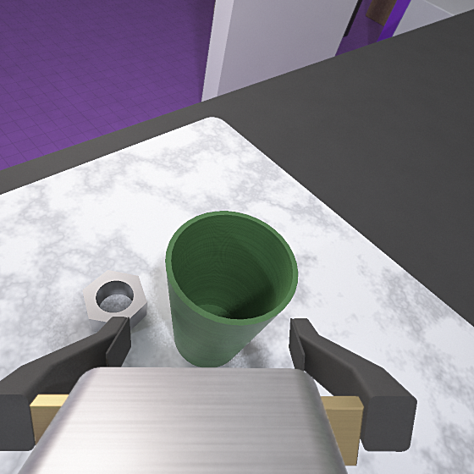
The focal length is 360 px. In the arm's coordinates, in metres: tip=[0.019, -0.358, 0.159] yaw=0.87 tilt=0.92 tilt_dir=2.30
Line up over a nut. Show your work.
Nut: at (112, 288)
Going straight down, the gripper lands at: (192, 382)
Error right in the picture ≈ -0.063 m
Error up in the picture ≈ 0.059 m
Picture right, in the arm's axes = (cos(yaw), sin(yaw)) = (cos(0.87), sin(0.87)) = (0.645, 0.764)
Picture up, in the arm's axes = (-sin(yaw), cos(yaw)) = (-0.764, 0.645)
Move = error right × picture right + error up × picture up = -0.063 × (0.645, 0.764) + 0.059 × (-0.764, 0.645) = (-0.086, -0.010) m
Goal = tip + move = (0.019, -0.358) + (-0.086, -0.010) = (-0.067, -0.368) m
Length of the move = √((-0.086)² + (-0.010)²) = 0.087 m
Lined up already (within 0.02 m)? 0.087 ≥ 0.02, so no
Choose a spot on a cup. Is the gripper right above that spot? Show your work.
Cup: at (226, 283)
Going straight down, the gripper lands at: (192, 382)
Error right in the picture ≈ 0.017 m
Error up in the picture ≈ 0.059 m
Picture right, in the arm's axes = (cos(yaw), sin(yaw)) = (cos(0.87), sin(0.87)) = (0.645, 0.764)
Picture up, in the arm's axes = (-sin(yaw), cos(yaw)) = (-0.764, 0.645)
Move = error right × picture right + error up × picture up = 0.017 × (0.645, 0.764) + 0.059 × (-0.764, 0.645) = (-0.034, 0.051) m
Goal = tip + move = (0.019, -0.358) + (-0.034, 0.051) = (-0.015, -0.307) m
Length of the move = √((-0.034)² + 0.051²) = 0.061 m
Lined up (within 0.02 m)? 0.061 ≥ 0.02, so no
